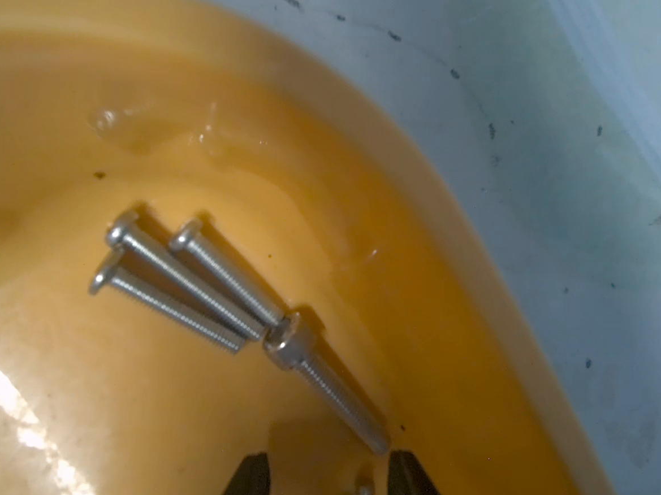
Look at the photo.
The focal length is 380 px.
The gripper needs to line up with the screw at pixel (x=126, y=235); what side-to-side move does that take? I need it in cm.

Best guess: 4.6 centimeters to the left.

